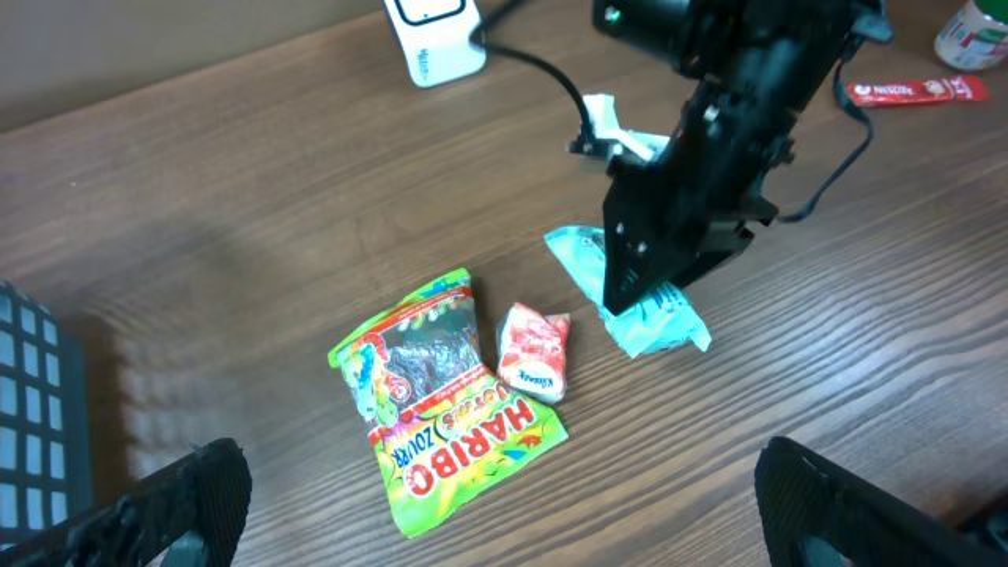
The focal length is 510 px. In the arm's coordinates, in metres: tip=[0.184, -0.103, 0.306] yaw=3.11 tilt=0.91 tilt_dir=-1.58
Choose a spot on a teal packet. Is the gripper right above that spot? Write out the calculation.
Teal packet: at (659, 323)
Spot straight below the gripper: (515, 517)
Error right in the image ≈ 0.097 m
Error up in the image ≈ 0.116 m
Image right, in the arm's axes = (cos(yaw), sin(yaw)) = (cos(3.11), sin(3.11)) = (-1.000, 0.032)
Image up, in the arm's axes = (-sin(yaw), cos(yaw)) = (-0.032, -1.000)
Move = error right * image right + error up * image up = 0.097 * (-1.000, 0.032) + 0.116 * (-0.032, -1.000) = (-0.101, -0.113) m
Target = tip + move = (0.184, -0.103) + (-0.101, -0.113) = (0.083, -0.216) m
Length of the move = sqrt((-0.101)^2 + (-0.113)^2) = 0.152 m
Lined up (within 0.02 m)? 0.152 >= 0.02, so no
